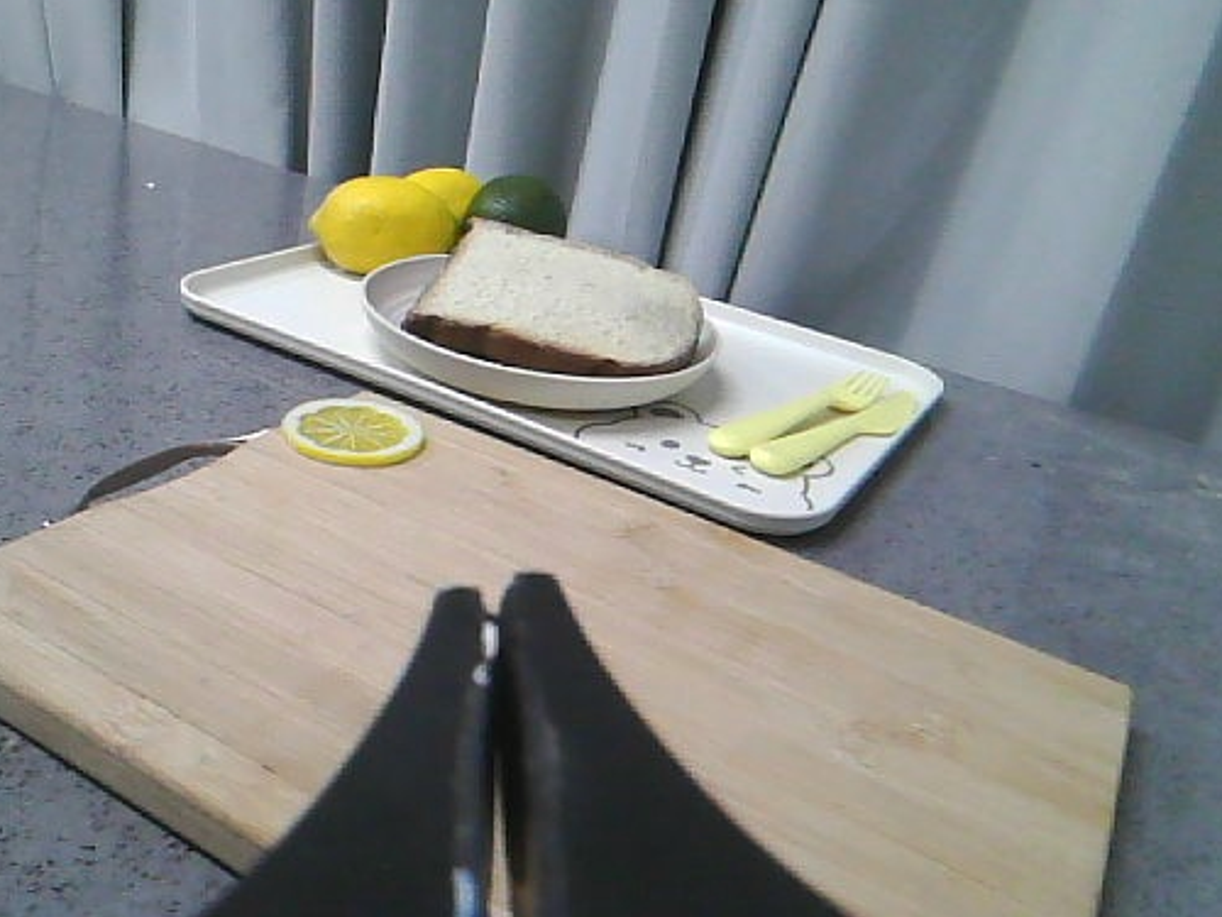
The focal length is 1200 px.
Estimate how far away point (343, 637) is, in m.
0.37
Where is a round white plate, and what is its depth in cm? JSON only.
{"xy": [392, 287], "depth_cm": 68.0}
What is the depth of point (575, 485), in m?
0.49
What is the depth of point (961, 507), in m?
0.56
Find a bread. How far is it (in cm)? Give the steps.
Location: (529, 299)
Edge pixels: (437, 277), (694, 340)
Span in pixels = √((694 − 437)² + (340 − 277)²) = 265 px
Real span ≈ 13.3 cm
Distance = focal length × real span / span in pixels = 1200 × 13.3 / 265 = 60.2 cm
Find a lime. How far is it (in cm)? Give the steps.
Location: (524, 201)
Edge pixels: (480, 191), (565, 211)
Span in pixels = √((565 − 480)² + (211 − 191)²) = 87 px
Real span ≈ 5.7 cm
Distance = focal length × real span / span in pixels = 1200 × 5.7 / 87 = 78.6 cm
